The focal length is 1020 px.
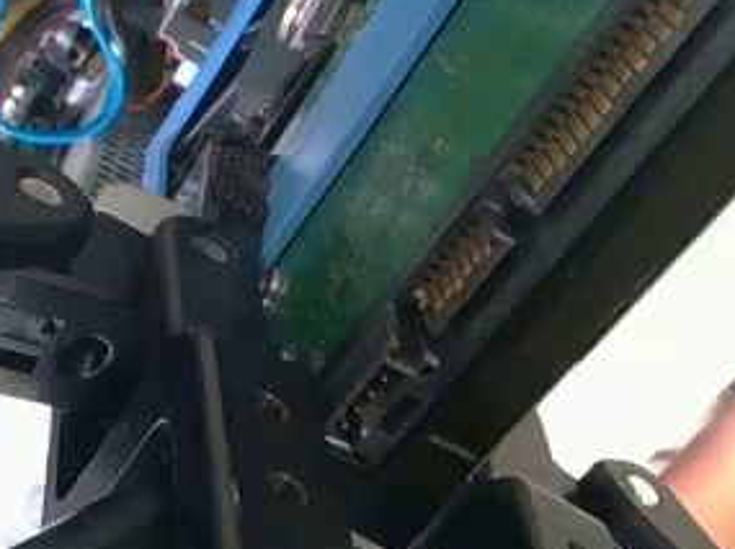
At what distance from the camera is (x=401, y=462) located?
11.1 centimetres

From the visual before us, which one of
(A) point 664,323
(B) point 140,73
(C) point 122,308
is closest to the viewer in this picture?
(C) point 122,308

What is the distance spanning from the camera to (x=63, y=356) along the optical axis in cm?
10.5

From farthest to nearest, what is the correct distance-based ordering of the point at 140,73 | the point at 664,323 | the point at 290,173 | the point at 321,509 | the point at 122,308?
the point at 664,323, the point at 140,73, the point at 290,173, the point at 122,308, the point at 321,509

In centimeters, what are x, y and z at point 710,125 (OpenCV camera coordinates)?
(2.9, -1.3, 9.1)

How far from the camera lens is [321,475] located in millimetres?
86

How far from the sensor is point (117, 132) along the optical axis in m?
0.349

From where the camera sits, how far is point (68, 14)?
355 mm

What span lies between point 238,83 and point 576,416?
0.429 m

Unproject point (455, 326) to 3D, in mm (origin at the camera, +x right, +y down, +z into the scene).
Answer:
(9, 5, 105)

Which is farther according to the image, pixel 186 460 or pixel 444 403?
pixel 444 403

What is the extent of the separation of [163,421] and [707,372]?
509 millimetres

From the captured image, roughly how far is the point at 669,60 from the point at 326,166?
4.9 centimetres

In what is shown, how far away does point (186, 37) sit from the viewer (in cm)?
27.4

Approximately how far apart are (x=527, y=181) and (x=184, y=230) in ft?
0.129

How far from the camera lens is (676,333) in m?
0.544

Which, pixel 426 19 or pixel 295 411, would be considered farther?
pixel 426 19

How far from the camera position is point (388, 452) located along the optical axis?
0.363 ft

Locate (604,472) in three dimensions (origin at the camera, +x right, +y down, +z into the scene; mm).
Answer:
(27, 23, 121)

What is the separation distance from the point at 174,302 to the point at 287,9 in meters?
0.083

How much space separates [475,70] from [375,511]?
5.0 centimetres

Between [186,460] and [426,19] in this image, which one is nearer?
[186,460]

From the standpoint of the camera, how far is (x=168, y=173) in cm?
19.3
